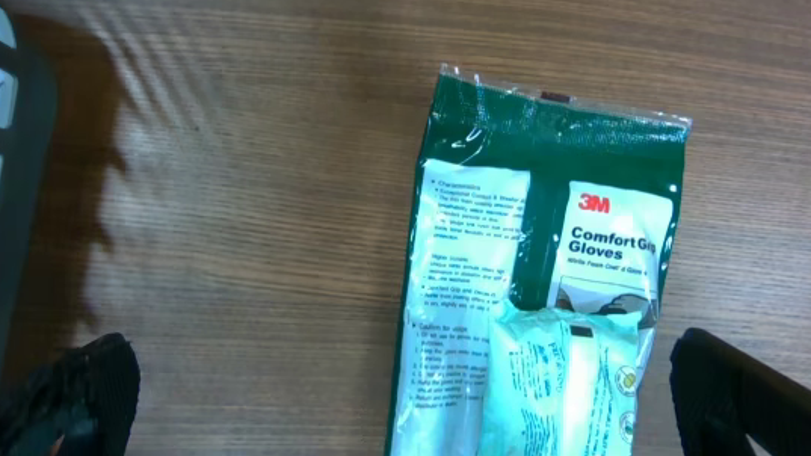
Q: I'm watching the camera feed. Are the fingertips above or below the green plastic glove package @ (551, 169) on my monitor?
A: In the picture, the fingertips are below the green plastic glove package @ (551, 169).
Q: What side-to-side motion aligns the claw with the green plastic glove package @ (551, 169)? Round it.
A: Approximately 0.06 metres right.
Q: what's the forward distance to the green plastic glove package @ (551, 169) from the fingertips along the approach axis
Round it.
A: The green plastic glove package @ (551, 169) is 0.14 metres ahead.
